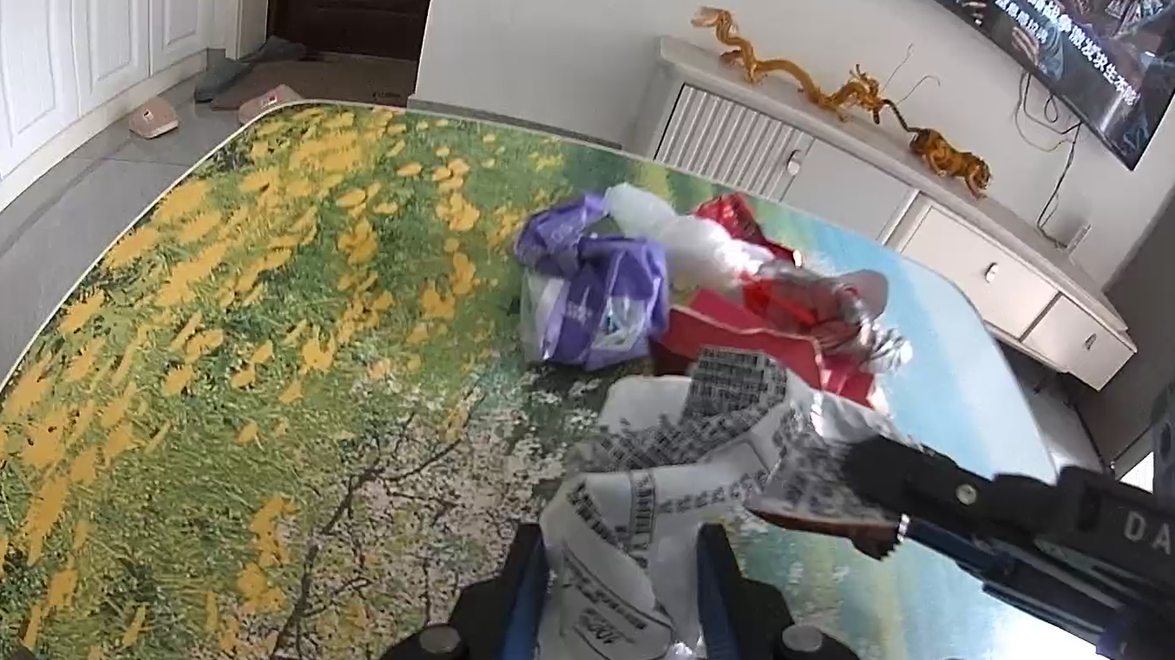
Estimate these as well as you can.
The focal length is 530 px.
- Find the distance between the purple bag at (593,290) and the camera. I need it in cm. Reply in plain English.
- The camera is separated from the purple bag at (593,290) by 18.2 cm.
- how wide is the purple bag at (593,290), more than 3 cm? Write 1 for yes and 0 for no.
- 1
